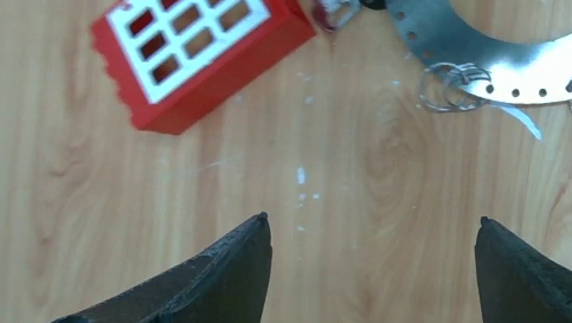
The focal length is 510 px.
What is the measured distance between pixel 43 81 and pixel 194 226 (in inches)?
5.47

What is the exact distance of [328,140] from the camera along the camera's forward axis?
0.839 ft

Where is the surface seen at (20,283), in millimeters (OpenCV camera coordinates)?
(-157, 74, 339)

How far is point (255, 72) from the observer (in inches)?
10.55

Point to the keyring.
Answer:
(565,10)

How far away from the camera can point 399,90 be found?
24.1 cm

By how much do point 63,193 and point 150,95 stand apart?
10.7 centimetres

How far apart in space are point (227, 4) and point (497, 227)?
6.62 inches

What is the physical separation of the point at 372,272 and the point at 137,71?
0.492 feet

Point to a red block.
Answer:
[198,21]

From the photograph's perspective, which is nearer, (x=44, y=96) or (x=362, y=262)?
(x=362, y=262)

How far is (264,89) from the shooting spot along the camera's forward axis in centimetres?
27.3

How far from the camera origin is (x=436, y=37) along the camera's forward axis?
230 mm

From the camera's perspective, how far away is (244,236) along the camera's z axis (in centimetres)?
12.9

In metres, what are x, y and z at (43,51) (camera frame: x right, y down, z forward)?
(-0.145, -0.067, 0.342)

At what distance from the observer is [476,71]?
0.726 feet

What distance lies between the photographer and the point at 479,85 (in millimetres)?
220

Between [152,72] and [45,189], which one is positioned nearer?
[152,72]

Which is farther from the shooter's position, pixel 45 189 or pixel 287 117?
pixel 45 189
